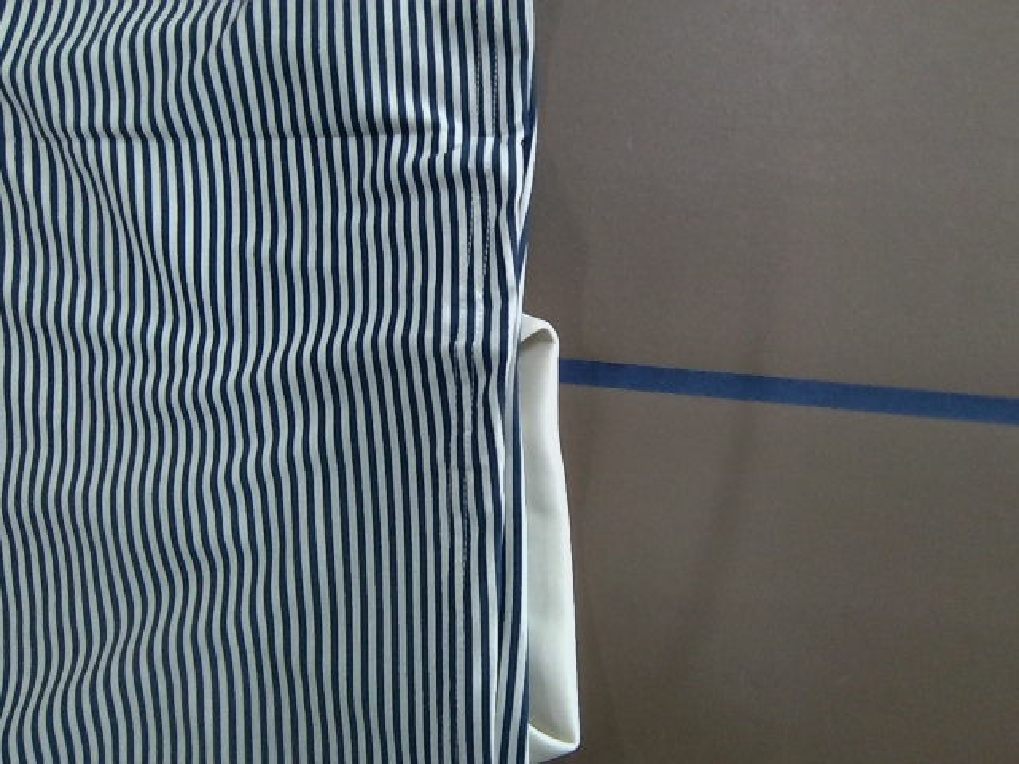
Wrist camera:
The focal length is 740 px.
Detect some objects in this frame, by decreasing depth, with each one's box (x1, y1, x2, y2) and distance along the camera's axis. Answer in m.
striped fabric garment: [0, 0, 548, 762]; 0.284 m
white cloth: [517, 314, 580, 762]; 0.273 m

